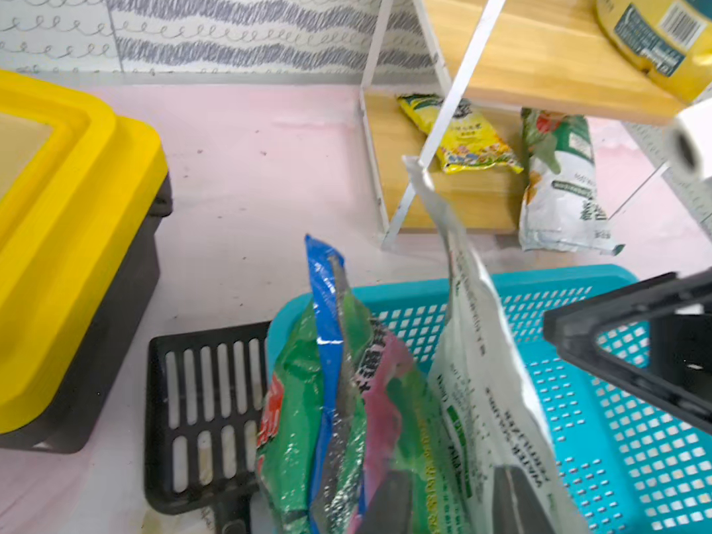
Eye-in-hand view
Guess how far the spot at x=623, y=533 is from the lens. (in centimeters) -> About 38.0 cm.
Depth estimate for the spot at x=661, y=309, please. (in centimeters) -> About 15.5 cm.
What distance is the spot at x=96, y=503 from the camera at? (in centimeters) -> About 34.7 cm.
